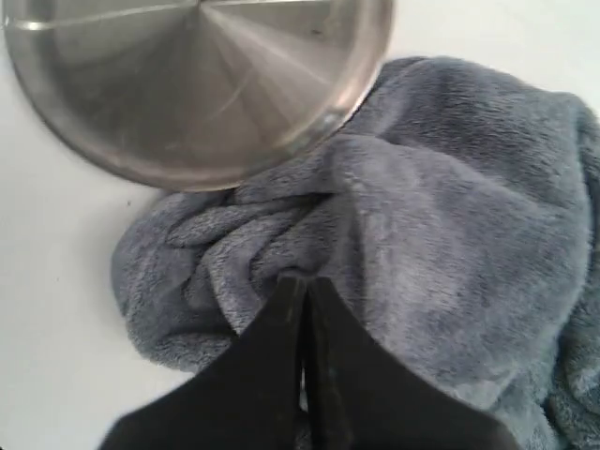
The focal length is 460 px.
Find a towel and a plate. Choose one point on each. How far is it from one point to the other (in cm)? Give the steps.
Towel: at (450, 207), depth: about 20.5 cm
Plate: at (188, 84), depth: about 30.8 cm
Offset across the image: about 16.2 cm
Depth offset = 30.8 - 20.5 = 10.3 cm
Straight-line distance = sqrt(offset across the image^2 + depth offset^2) = sqrt(16.2^2 + 10.3^2) = 19.2 cm
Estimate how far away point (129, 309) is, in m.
0.27
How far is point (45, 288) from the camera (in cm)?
31.7
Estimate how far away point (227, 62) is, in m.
0.30
